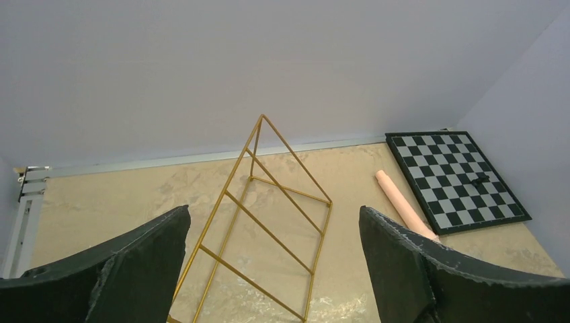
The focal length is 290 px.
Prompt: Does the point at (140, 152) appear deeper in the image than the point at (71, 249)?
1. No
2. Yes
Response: 2

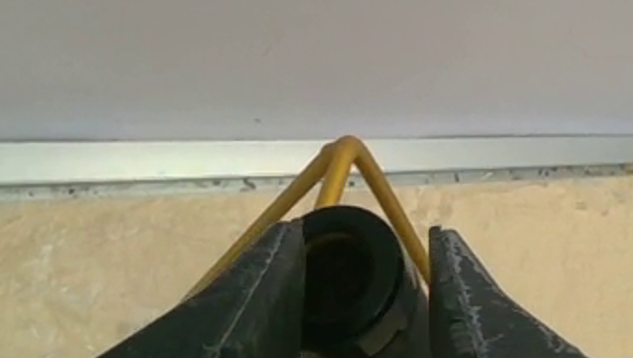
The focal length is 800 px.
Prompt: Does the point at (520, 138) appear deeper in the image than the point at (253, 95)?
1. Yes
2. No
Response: 1

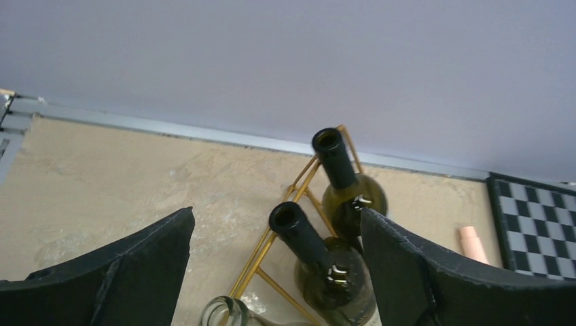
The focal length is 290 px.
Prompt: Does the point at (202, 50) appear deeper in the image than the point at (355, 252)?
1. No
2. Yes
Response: 2

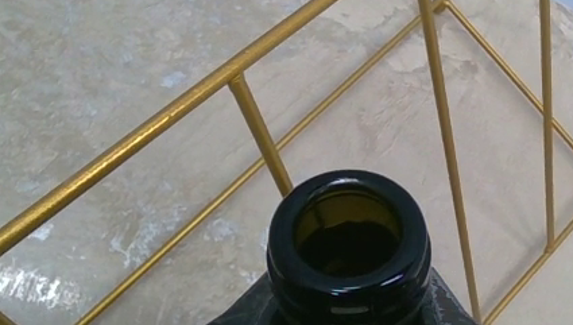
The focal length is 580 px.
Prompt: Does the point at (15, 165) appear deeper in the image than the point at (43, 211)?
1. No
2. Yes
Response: 2

